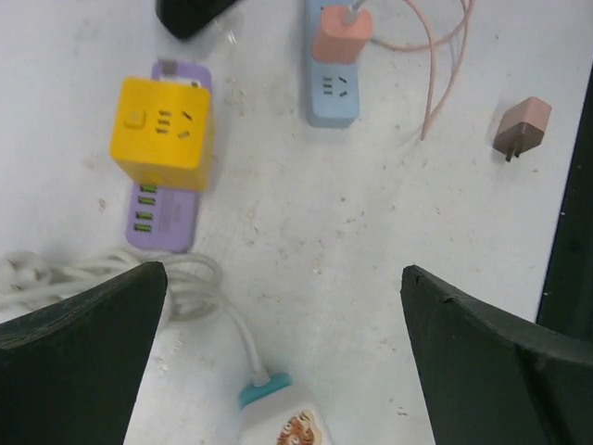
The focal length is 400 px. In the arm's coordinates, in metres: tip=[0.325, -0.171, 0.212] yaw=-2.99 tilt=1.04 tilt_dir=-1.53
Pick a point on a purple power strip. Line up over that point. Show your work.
Purple power strip: at (163, 208)
Going straight down, the gripper lands at: (248, 279)
Gap right in the image: about -0.071 m
Gap up in the image: about 0.054 m
Image right, in the arm's axes = (cos(yaw), sin(yaw)) = (cos(-2.99), sin(-2.99)) = (-0.989, -0.151)
Image up, in the arm's axes = (-sin(yaw), cos(yaw)) = (0.151, -0.989)
Move = gap right * image right + gap up * image up = -0.071 * (-0.989, -0.151) + 0.054 * (0.151, -0.989) = (0.078, -0.043) m
New position = tip + move = (0.325, -0.171) + (0.078, -0.043) = (0.403, -0.214) m
Distance to move = sqrt(0.078^2 + (-0.043)^2) = 0.089 m
Lined up before moving (within 0.02 m)? 0.089 >= 0.02, so no
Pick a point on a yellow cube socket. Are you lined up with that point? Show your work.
Yellow cube socket: at (163, 132)
Going straight down, the gripper lands at: (248, 279)
Gap right in the image: about -0.064 m
Gap up in the image: about 0.095 m
Image right, in the arm's axes = (cos(yaw), sin(yaw)) = (cos(-2.99), sin(-2.99)) = (-0.989, -0.151)
Image up, in the arm's axes = (-sin(yaw), cos(yaw)) = (0.151, -0.989)
Move = gap right * image right + gap up * image up = -0.064 * (-0.989, -0.151) + 0.095 * (0.151, -0.989) = (0.078, -0.084) m
New position = tip + move = (0.325, -0.171) + (0.078, -0.084) = (0.403, -0.255) m
Distance to move = sqrt(0.078^2 + (-0.084)^2) = 0.115 m
Lined up (within 0.02 m)? 0.115 >= 0.02, so no
